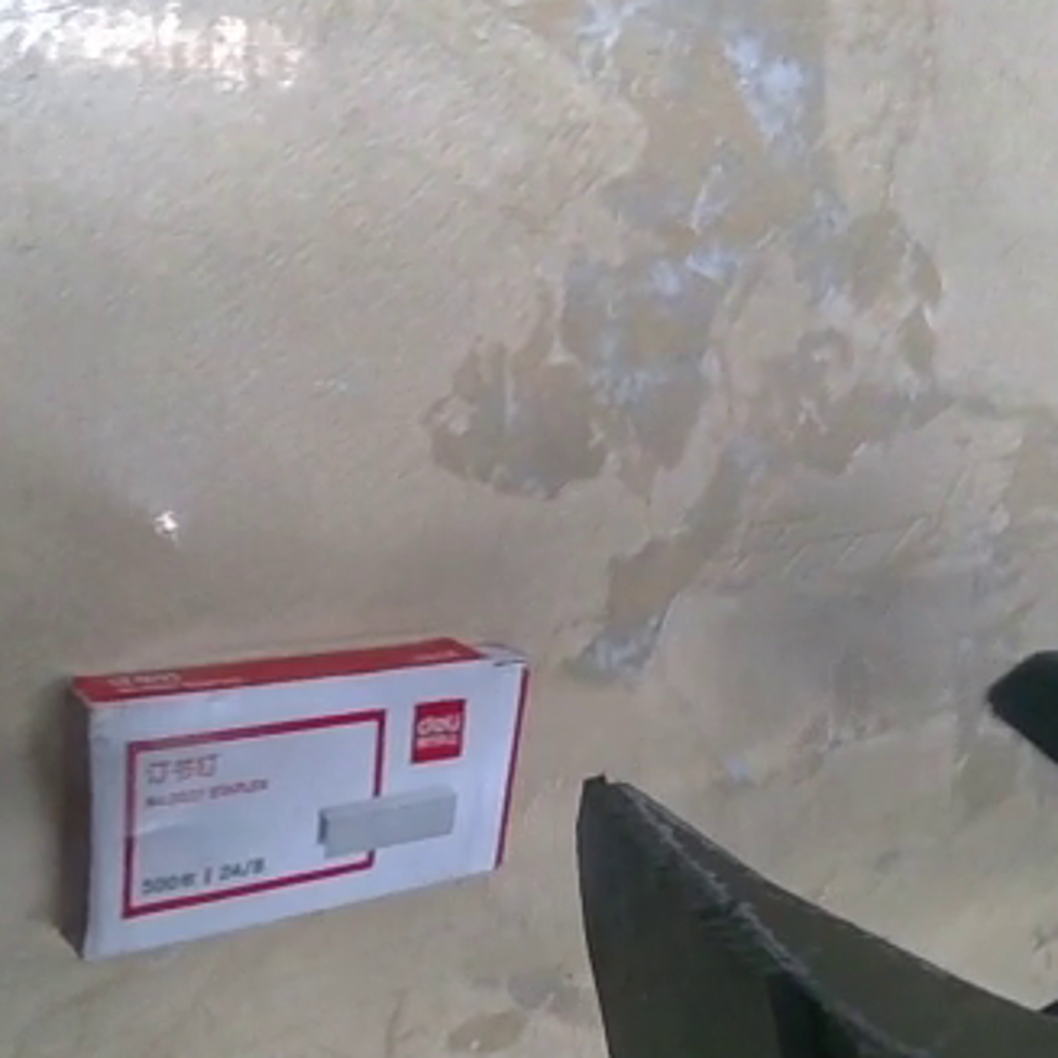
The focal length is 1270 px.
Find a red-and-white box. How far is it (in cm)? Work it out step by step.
Position in the image: (276, 787)
Edge pixels: (288, 658), (314, 906)
Size in the image = sqrt((314 - 288)**2 + (906 - 658)**2) = 249 px
True size ~ 3.9 cm
Depth = focal length * true size / size in the image = 1270 * 3.9 / 249 = 19.9 cm
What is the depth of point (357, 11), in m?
0.173
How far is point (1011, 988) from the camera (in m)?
0.351
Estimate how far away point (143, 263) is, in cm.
16.7
